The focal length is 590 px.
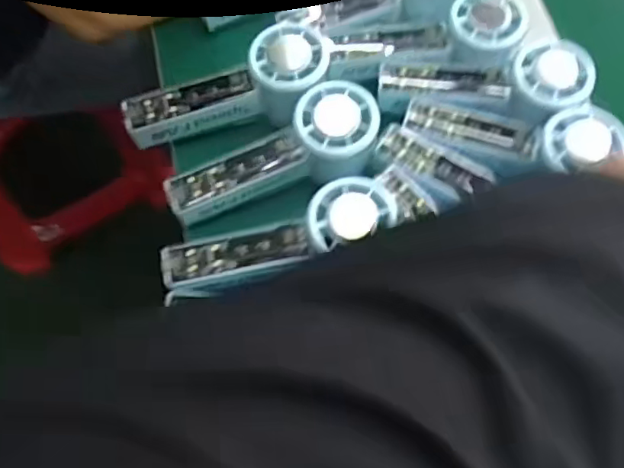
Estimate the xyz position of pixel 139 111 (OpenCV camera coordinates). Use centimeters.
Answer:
(-12.3, -8.8, 42.2)

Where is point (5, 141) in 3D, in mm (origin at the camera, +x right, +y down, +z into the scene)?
(-505, -153, 970)

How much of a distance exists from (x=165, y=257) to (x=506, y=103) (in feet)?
0.877

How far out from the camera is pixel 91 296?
1.143 m

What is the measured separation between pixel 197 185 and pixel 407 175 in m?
0.145

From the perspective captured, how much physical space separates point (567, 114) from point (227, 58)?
0.272 meters

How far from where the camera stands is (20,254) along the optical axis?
104.0cm

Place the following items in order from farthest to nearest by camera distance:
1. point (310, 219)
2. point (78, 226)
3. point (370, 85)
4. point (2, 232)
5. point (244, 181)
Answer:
point (78, 226)
point (2, 232)
point (370, 85)
point (244, 181)
point (310, 219)

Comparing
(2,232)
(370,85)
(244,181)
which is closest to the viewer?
(244,181)

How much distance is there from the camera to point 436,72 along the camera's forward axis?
0.442m

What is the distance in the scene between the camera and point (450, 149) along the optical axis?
419 millimetres

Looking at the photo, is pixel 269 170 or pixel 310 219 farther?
pixel 269 170

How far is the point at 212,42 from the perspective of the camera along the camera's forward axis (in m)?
0.491

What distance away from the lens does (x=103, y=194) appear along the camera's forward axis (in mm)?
1130

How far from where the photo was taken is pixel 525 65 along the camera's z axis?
42.6 cm

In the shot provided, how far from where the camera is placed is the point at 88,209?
44.18 inches

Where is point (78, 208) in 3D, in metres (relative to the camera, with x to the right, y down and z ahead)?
(-0.441, -0.048, 1.108)

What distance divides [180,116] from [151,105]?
24mm

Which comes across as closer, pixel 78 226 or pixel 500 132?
pixel 500 132

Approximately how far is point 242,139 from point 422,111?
14.3 centimetres

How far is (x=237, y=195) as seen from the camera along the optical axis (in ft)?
1.330

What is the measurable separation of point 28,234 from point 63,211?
0.252ft

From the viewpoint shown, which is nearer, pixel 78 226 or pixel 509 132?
pixel 509 132
